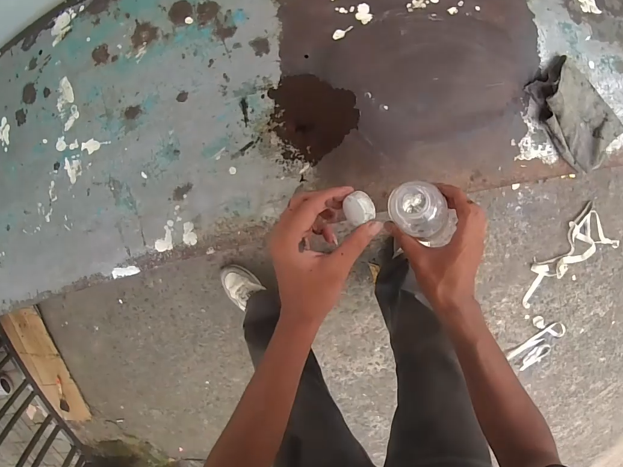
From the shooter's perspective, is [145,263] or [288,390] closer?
[288,390]

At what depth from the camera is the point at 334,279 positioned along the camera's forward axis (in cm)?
32.8

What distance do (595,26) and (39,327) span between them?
6.374ft

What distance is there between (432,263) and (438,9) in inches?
14.74

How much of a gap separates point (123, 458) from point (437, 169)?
71.21 inches

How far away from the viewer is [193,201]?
0.53 m

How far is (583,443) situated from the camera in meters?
1.49

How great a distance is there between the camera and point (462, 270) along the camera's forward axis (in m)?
0.36

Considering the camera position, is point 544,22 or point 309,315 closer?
point 309,315

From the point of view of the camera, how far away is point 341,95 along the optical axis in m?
0.49

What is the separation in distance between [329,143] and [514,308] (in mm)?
1082

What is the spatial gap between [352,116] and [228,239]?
0.833 feet

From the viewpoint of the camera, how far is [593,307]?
1.20m

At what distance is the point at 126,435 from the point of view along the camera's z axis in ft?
4.55

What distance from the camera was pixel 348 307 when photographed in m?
1.18

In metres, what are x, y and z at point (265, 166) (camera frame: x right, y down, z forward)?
(-0.067, -0.095, 0.516)

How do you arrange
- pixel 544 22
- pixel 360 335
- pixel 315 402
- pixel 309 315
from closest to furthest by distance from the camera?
pixel 309 315 → pixel 544 22 → pixel 315 402 → pixel 360 335

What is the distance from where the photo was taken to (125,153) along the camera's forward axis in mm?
506

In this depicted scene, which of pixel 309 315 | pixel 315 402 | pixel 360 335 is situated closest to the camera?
pixel 309 315

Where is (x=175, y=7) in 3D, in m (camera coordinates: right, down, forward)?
(-0.213, -0.332, 0.447)

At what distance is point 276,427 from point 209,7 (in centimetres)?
54.3

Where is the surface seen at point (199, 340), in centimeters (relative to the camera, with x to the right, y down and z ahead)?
(-40.5, 36.4, 122.5)

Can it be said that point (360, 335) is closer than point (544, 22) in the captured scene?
No
